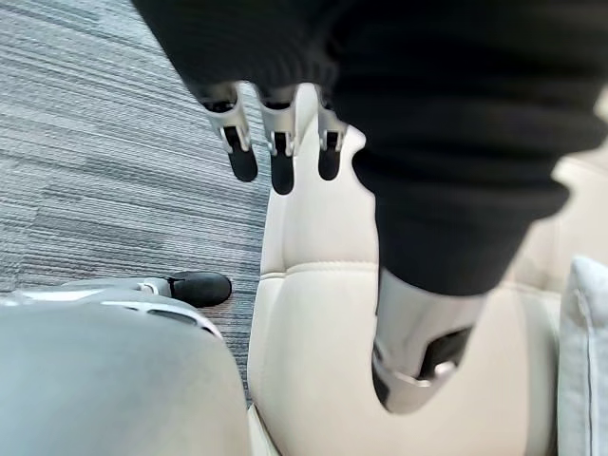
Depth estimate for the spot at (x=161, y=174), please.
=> 22.8 inches
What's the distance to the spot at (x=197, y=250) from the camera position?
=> 22.8 inches
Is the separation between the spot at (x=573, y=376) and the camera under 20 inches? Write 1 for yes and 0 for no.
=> 1
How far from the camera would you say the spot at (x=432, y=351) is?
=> 3.0 inches
